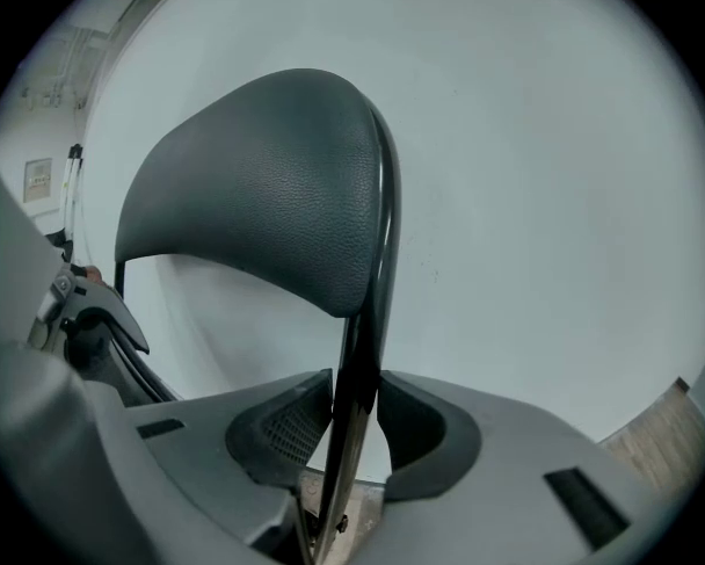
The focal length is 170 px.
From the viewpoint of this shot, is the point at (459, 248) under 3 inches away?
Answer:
no
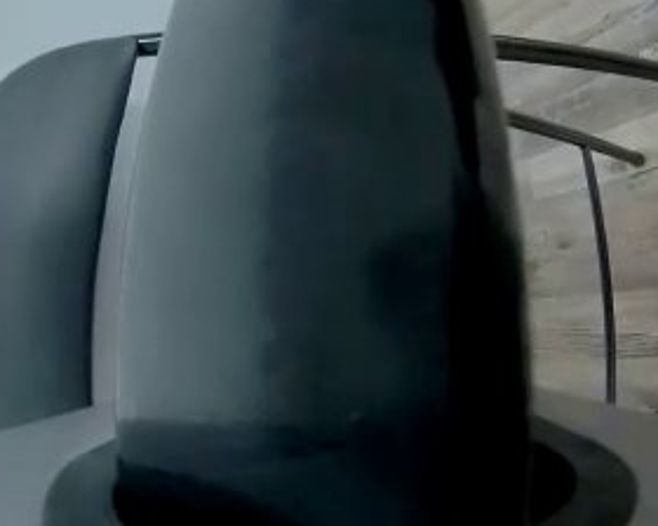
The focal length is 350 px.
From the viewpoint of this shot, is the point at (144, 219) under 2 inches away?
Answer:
no
